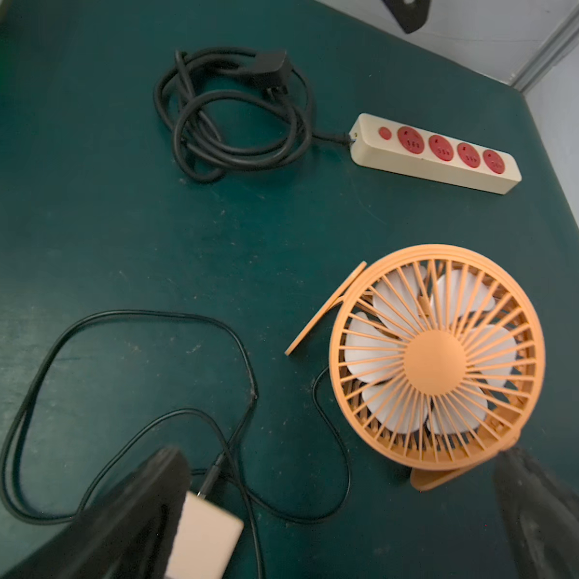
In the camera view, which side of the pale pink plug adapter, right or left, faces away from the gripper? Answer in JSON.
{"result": "left"}

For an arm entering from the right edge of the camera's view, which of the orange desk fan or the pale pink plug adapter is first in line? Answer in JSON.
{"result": "the orange desk fan"}

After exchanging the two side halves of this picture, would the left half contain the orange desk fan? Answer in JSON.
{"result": "yes"}

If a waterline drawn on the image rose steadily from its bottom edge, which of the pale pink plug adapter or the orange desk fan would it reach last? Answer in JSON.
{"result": "the orange desk fan"}

